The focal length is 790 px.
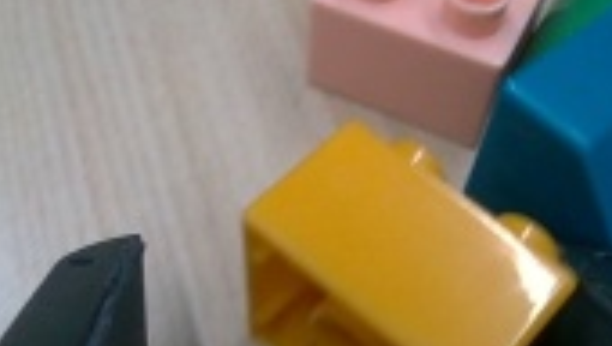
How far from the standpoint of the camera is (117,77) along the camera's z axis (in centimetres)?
13.8

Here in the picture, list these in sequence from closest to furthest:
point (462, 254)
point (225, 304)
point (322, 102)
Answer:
point (462, 254), point (225, 304), point (322, 102)

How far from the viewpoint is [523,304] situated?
74 mm

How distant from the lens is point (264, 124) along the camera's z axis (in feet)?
0.436

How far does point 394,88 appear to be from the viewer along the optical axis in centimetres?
12.9

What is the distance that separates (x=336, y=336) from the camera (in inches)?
3.35

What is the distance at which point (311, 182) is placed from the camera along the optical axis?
9.1 centimetres

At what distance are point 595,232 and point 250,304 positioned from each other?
0.044m

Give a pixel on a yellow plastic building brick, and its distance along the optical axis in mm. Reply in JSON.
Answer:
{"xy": [401, 293], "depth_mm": 75}

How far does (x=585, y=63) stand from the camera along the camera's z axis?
0.323ft

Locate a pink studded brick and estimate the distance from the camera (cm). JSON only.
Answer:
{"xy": [437, 5], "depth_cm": 12.2}

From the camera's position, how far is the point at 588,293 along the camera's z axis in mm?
77

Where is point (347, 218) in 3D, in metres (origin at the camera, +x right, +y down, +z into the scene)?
(0.004, 0.005, 0.087)

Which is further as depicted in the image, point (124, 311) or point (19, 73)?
point (19, 73)

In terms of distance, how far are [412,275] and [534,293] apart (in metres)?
0.012

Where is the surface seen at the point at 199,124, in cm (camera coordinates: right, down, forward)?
(-1.8, -0.8, 13.3)

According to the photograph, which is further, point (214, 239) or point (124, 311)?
point (214, 239)

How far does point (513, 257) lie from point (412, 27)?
0.171 feet

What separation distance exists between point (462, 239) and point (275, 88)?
67 mm
